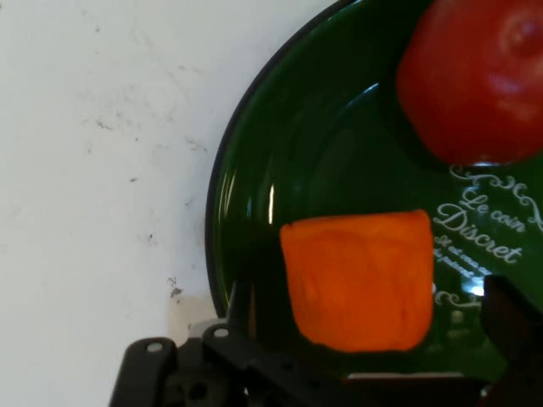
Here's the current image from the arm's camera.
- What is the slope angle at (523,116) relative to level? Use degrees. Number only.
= 43
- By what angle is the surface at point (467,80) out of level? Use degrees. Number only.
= 34
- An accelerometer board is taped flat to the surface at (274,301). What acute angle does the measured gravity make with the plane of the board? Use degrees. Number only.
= 60
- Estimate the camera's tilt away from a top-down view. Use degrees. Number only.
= 12
